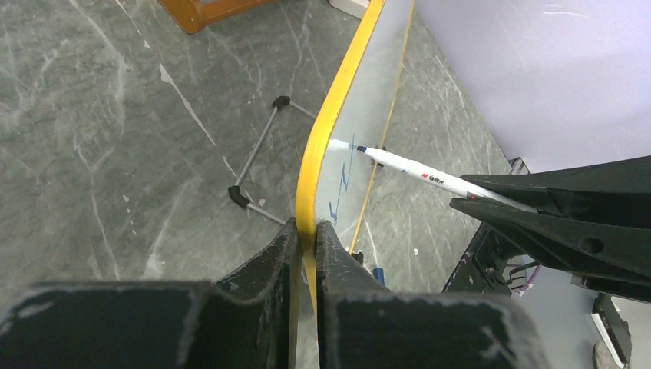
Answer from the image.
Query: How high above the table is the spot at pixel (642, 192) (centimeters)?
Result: 28.2 centimeters.
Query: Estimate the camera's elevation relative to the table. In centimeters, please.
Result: 31.5 centimeters.
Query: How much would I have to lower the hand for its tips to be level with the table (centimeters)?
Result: 19.3 centimeters.
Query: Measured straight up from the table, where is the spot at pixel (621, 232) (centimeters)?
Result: 27.1 centimeters.
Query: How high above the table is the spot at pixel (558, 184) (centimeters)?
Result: 25.1 centimeters.
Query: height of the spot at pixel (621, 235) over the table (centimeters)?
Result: 27.0 centimeters.
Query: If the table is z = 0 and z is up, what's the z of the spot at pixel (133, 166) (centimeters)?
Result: 0.0 centimeters.
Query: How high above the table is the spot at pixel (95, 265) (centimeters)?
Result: 0.0 centimeters.
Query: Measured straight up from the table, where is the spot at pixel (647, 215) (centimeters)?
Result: 27.7 centimeters.
